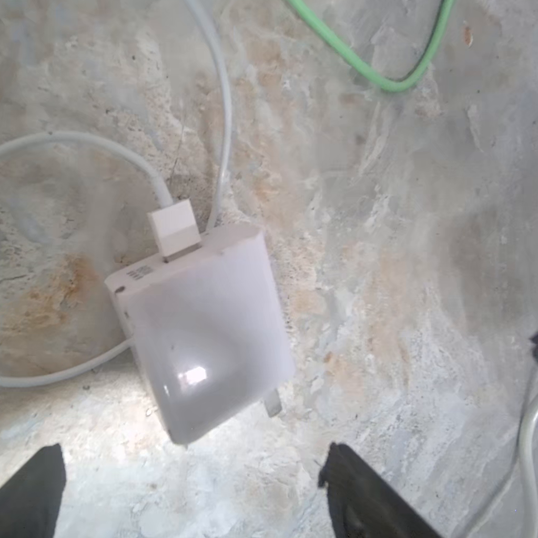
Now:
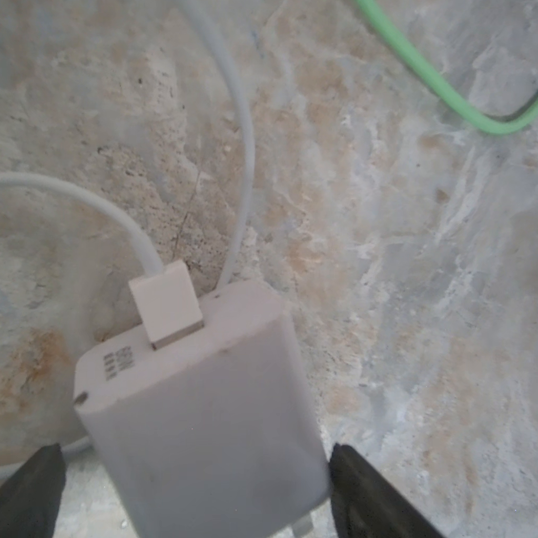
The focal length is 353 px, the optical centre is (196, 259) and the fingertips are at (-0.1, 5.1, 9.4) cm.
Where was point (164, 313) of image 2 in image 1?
[174, 234]
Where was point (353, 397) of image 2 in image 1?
[312, 298]
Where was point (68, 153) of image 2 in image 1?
[84, 114]
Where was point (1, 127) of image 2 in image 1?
[31, 96]
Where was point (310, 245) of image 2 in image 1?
[269, 180]
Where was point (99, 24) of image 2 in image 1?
[100, 15]
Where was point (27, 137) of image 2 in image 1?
[51, 103]
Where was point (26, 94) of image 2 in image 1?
[49, 69]
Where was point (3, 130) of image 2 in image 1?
[33, 98]
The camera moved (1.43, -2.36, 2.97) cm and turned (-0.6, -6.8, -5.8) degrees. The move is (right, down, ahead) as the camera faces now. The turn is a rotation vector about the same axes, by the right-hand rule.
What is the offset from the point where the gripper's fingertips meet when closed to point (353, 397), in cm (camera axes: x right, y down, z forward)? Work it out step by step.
Same point in image 1: (312, 298)
Lens distortion: small
Corrected for the turn = (312, 298) rotated by (0.6, 6.8, 5.8) degrees = (356, 310)
Parallax in y = 310 - 397 = -87 px
Pixels from centre = 310 - 259 = 51 px
Depth = (focal length * move down - pixels from centre * move ahead) / parallax = (353 * (-2.36) - 51 * 2.97) / (-87) = (-833.08 - 151.47) / (-87) = -984.55 / (-87) = 11.3 cm
Right of the camera ~ 5.1 cm
Down from the camera ~ 4.1 cm
From the fingertips = (right, down, depth) - fingertips = (5.1, 4.1, 11.3) - (-0.1, 5.1, 9.4) = (5.2, -1.0, 1.9) cm
If I closed now, would that point be between the fingertips? no
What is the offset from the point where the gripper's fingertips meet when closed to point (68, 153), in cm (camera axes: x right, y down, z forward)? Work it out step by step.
Same point in image 1: (84, 114)
Lens distortion: small
Corrected for the turn = (84, 114) rotated by (0.6, 6.8, 5.8) degrees = (143, 105)
Parallax in x = 143 - 68 = 75 px
Pixels from centre = 143 - 196 = -53 px
Depth = (focal length * move right - pixels from centre * move ahead) / parallax = (353 * 1.43 - (-53) * 2.97) / 75 = (504.79 - (-157.41)) / 75 = 662.2 / 75 = 8.8 cm
Right of the camera ~ -3.2 cm
Down from the camera ~ -2.5 cm
From the fingertips = (right, down, depth) - fingertips = (-3.2, -2.5, 8.8) - (-0.1, 5.1, 9.4) = (-3.1, -7.6, -0.6) cm
If I closed now, would that point be between the fingertips? no
